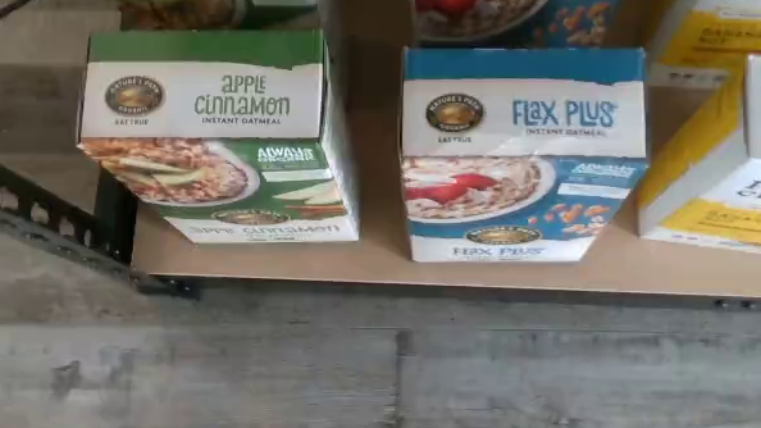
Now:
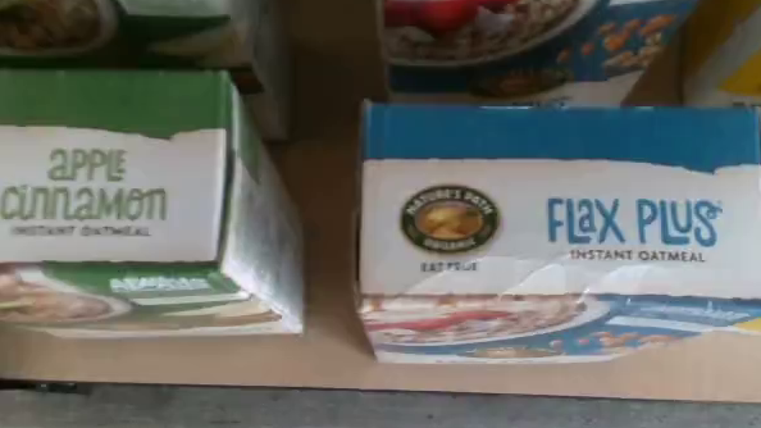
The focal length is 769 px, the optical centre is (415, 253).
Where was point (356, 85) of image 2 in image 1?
[397, 66]
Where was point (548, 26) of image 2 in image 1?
[523, 10]
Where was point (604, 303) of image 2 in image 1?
[548, 163]
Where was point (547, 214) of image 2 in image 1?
[512, 109]
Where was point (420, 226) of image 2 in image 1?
[438, 116]
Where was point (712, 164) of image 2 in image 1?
[612, 80]
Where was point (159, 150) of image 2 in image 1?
[285, 75]
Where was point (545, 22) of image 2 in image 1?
[520, 7]
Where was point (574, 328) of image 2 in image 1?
[540, 201]
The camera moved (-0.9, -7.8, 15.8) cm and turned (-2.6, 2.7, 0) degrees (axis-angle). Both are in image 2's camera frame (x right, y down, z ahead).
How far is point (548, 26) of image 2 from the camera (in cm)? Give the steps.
In image 1: (523, 10)
Lens distortion: small
Without the rotation = (523, 10) rotated by (2.6, -2.7, 0) degrees = (488, -28)
Shift in x = 488 - 548 = -60 px
Pixels from centre = 488 - 415 = 73 px
Depth = (focal length * move right - pixels from centre * move ahead) / shift = (769 * (-0.9) - 73 * 15.8) / (-60) = (-692.1 - 1153.4) / (-60) = -1845.5 / (-60) = 30.8 cm
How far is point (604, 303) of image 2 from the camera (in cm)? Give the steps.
In image 1: (548, 163)
Lens distortion: small
Without the rotation = (548, 163) rotated by (2.6, -2.7, 0) degrees = (512, 128)
Shift in y = 128 - 303 = -175 px
Pixels from centre = 128 - 253 = -125 px
Depth = (focal length * move down - pixels from centre * move ahead) / shift = (769 * (-7.8) - (-125) * 15.8) / (-175) = (-5998.2 - (-1975)) / (-175) = -4023.2 / (-175) = 23.0 cm
